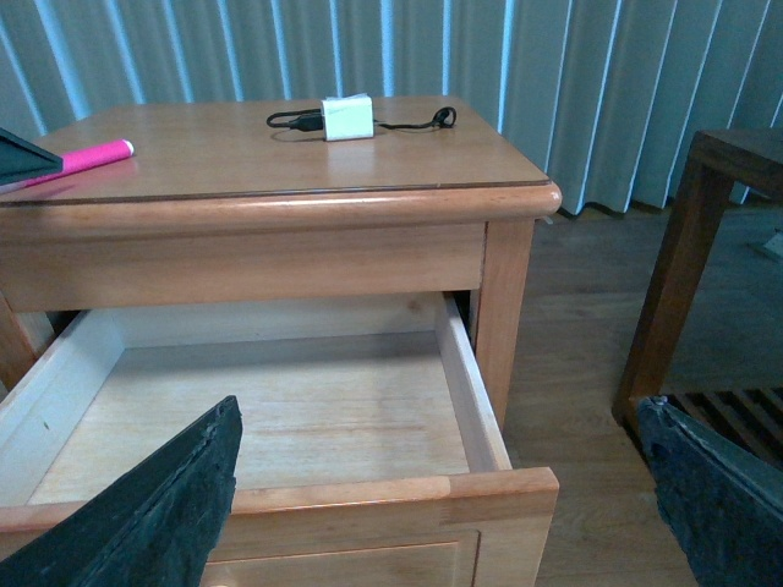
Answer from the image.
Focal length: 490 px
### Suppose the image is rotated so its right edge becomes the top edge. Would the table leg at (705, 188) be below or above the pink marker at (82, 159)? Return JSON.
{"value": "above"}

### If this photo were rotated a quarter turn clockwise, which part would the pink marker at (82, 159) end up in, top or bottom? Return JSON.
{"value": "top"}

### Is a small rightward camera yaw a good way to centre the table leg at (705, 188)? Return JSON.
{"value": "yes"}

